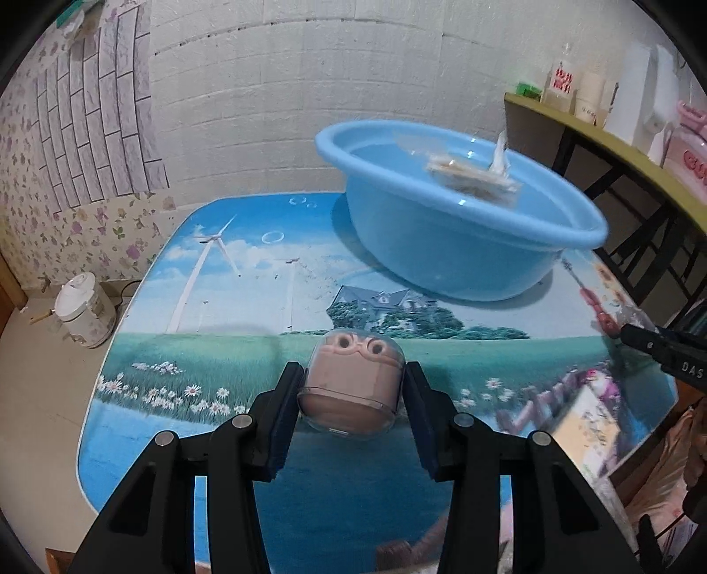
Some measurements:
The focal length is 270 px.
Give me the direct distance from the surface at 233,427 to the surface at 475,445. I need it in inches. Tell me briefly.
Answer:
roughly 2.7 inches
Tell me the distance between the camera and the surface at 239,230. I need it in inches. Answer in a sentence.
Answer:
The surface at 239,230 sits about 10.0 inches away.
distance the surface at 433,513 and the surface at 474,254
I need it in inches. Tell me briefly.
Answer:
Roughly 5.6 inches.
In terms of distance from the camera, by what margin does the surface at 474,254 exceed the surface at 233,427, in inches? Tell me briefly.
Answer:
3.1 inches more distance.
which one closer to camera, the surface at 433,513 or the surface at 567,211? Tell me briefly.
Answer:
Going with the surface at 433,513.
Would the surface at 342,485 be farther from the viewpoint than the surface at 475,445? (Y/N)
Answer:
Y
